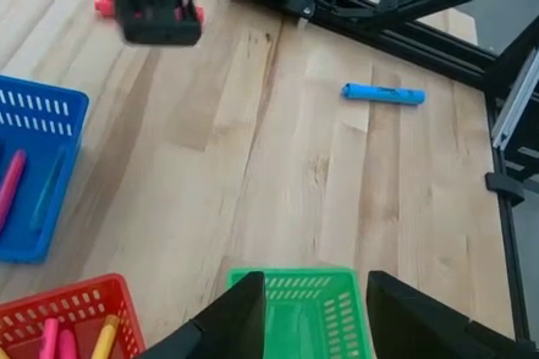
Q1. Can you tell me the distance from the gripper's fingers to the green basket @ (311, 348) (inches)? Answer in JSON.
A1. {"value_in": 10.5}

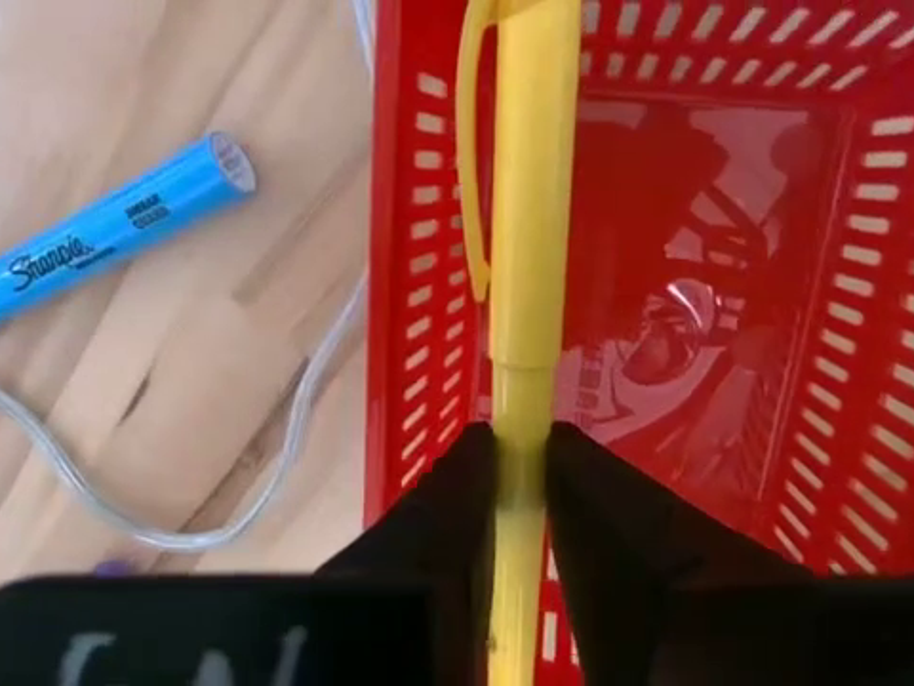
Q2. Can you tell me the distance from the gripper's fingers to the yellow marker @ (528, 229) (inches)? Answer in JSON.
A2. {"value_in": 1.7}

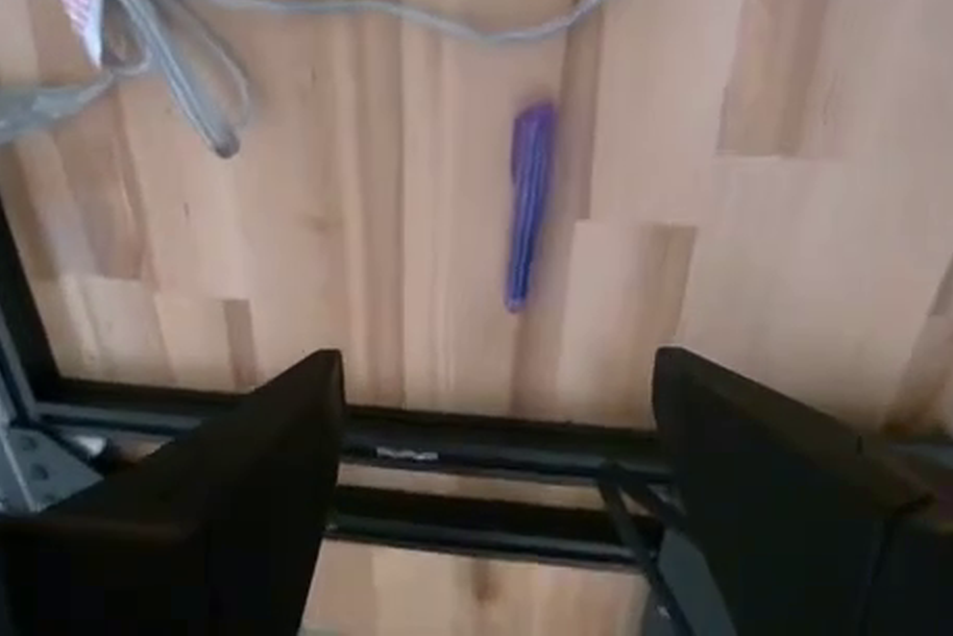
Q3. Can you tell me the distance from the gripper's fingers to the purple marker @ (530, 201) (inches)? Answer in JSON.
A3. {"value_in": 5.9}

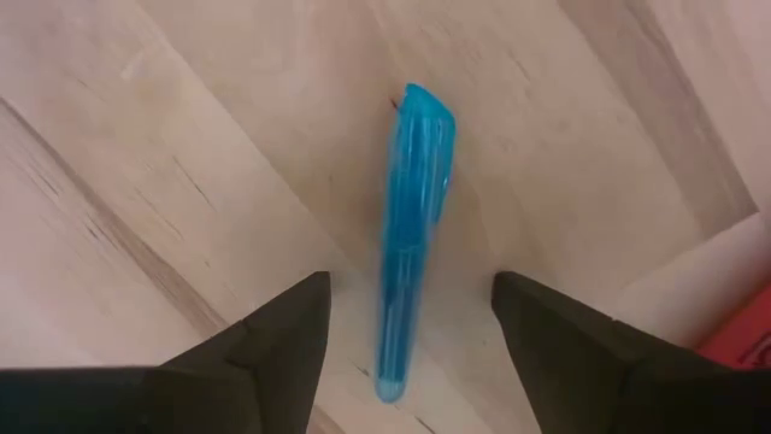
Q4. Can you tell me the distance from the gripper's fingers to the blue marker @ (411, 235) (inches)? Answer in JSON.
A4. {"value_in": 0.9}

